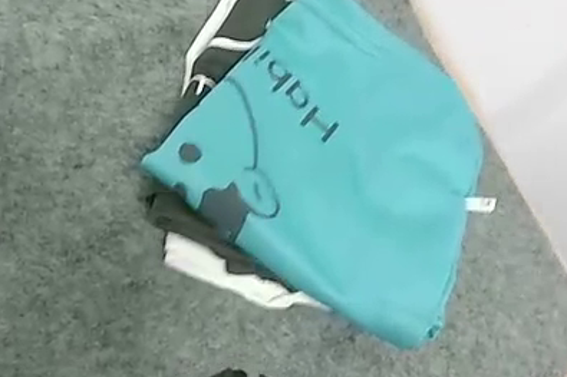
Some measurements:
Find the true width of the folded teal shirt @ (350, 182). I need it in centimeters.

14.3 cm

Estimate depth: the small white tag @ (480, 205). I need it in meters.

0.323 m

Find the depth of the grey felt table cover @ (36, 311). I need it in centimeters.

26.8 cm

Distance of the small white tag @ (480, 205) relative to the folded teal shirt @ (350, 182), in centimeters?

6.7 cm

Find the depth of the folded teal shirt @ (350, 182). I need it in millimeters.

310 mm

